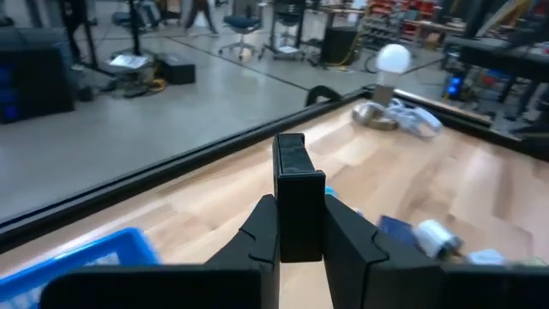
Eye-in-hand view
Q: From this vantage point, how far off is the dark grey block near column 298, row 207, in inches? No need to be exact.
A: 4 in
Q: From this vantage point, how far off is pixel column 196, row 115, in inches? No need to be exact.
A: 94 in
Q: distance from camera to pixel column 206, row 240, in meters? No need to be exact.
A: 0.27 m
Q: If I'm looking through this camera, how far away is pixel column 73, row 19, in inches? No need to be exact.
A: 101 in
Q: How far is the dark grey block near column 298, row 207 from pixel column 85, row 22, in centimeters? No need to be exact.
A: 340 cm
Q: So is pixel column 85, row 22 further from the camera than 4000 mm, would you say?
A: No
